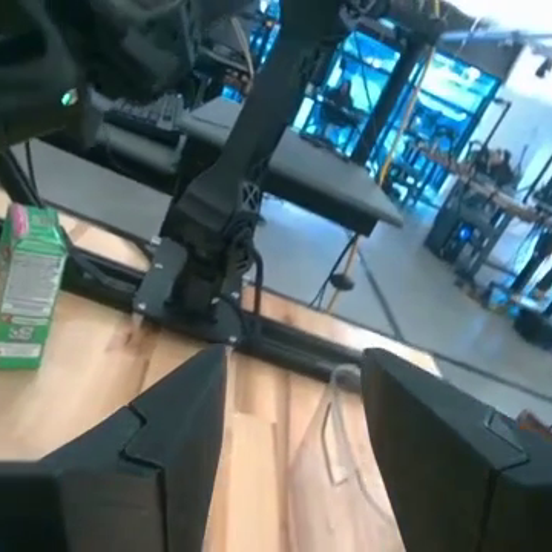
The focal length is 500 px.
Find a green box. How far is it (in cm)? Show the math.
Position in the image: (25, 292)
Edge pixels: (7, 369), (42, 207)
Size in pixels = √((42 - 7)² + (369 - 207)²) = 166 px
Real size ≈ 13.8 cm
Depth = focal length × real size / size in pixels = 500 × 13.8 / 166 = 41.6 cm
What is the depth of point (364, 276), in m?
3.758
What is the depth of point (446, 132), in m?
4.910
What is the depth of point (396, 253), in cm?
471.7
